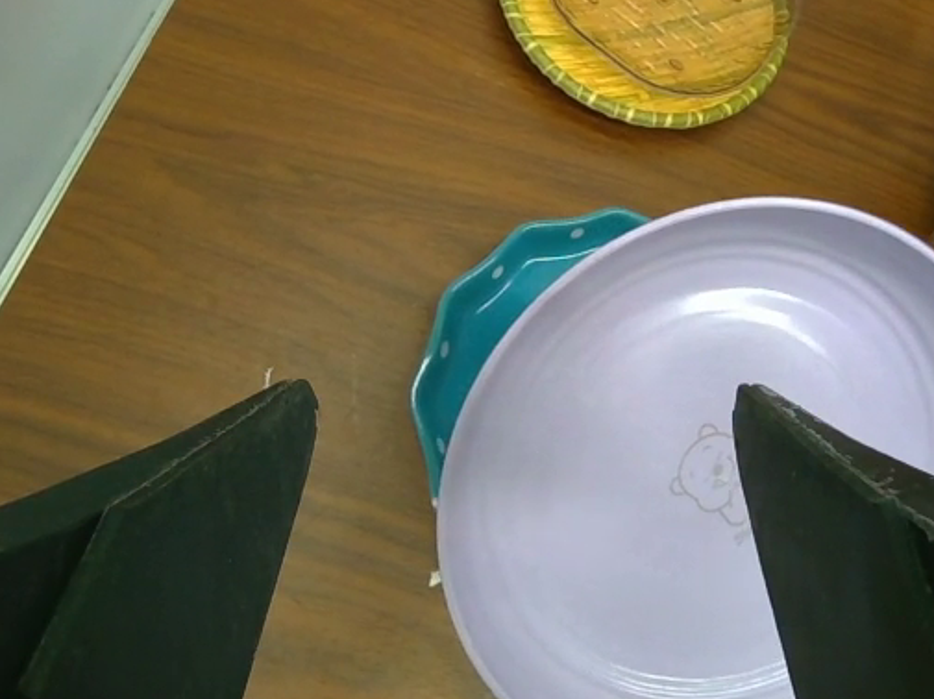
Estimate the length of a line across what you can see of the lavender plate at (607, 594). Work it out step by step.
Real size ≈ 19.0 cm
Edges: (492, 687), (922, 243)
Size in pixels = sqrt((922 - 492)^2 + (687 - 243)^2) = 618 px
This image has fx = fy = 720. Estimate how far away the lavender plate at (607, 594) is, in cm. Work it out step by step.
Distance = focal length * real size / size in pixels = 720 * 19.0 / 618 = 22.1 cm
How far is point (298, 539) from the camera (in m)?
0.320
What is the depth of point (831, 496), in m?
0.097
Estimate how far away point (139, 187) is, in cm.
34.4
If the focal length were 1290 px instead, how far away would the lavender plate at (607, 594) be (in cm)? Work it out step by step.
Distance = focal length * real size / size in pixels = 1290 * 19.0 / 618 = 39.7 cm
